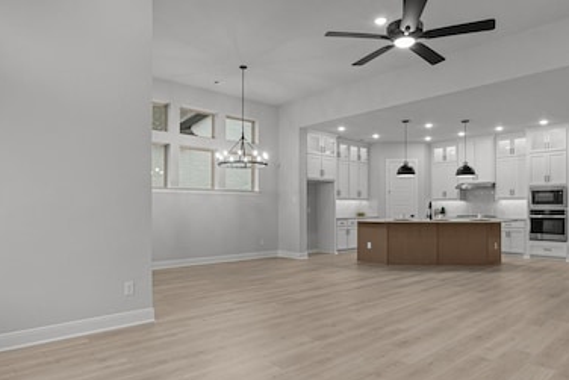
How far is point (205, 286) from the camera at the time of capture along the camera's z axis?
584 centimetres

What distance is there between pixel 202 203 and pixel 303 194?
2.38 m

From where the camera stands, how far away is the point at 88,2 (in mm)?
3802

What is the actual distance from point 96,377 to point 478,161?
10489mm

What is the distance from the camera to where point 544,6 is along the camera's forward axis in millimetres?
5018

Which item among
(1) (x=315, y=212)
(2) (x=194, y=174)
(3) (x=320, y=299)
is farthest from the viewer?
(1) (x=315, y=212)

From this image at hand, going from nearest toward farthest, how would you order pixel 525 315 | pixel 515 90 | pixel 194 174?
pixel 525 315 < pixel 515 90 < pixel 194 174

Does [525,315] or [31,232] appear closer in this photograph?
[31,232]

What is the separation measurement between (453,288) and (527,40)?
365 centimetres

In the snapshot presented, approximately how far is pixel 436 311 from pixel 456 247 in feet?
13.7

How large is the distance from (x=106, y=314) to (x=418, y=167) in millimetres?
9794

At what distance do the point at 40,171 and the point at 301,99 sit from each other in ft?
21.7

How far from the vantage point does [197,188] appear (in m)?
8.36

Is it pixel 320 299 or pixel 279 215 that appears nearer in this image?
pixel 320 299

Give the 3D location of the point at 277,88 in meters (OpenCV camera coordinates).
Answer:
(-0.14, -2.12, 8.49)

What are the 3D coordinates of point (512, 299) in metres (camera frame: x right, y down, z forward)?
(2.89, 1.40, 4.87)

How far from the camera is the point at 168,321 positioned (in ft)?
13.0

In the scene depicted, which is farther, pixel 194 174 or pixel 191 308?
pixel 194 174

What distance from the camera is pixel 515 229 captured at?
9.70m

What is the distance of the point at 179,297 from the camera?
5.11 meters

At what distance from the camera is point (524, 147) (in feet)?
32.2

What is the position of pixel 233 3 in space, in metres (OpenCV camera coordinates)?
(-0.64, -2.33, 5.11)

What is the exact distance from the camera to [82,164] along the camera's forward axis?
364 cm
